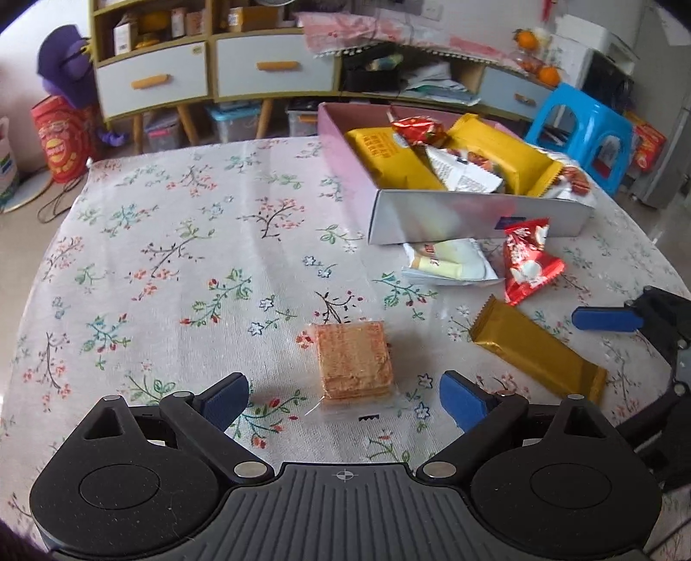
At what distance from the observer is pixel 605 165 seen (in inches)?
46.32

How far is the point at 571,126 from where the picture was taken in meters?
1.091

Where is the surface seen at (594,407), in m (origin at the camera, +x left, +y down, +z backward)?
(-0.078, 0.035, -0.075)

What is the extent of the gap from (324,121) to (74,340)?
0.297 meters

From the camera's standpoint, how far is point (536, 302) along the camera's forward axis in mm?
212

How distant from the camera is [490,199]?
217mm

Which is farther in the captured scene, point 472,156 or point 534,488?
point 472,156

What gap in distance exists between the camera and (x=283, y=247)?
0.225 meters

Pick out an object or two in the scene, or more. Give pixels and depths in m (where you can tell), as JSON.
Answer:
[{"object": "white-yellow packet", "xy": [449, 263], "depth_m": 0.188}, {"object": "grey box", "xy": [475, 214], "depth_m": 0.226}, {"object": "blue stool", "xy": [579, 125], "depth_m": 0.775}, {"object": "red packet", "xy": [529, 266], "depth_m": 0.200}, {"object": "clear-wrapped wafer pack", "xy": [354, 360]}]

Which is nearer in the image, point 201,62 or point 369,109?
point 369,109

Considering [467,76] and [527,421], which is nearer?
[527,421]

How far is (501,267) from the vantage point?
23.1cm

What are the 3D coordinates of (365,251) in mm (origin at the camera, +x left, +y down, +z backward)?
(-13, -33, -231)

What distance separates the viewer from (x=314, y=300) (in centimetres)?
19.9

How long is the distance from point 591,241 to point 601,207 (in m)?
0.146

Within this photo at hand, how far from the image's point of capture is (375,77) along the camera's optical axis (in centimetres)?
86.0

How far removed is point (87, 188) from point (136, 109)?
75.1 cm

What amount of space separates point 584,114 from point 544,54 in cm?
55.5
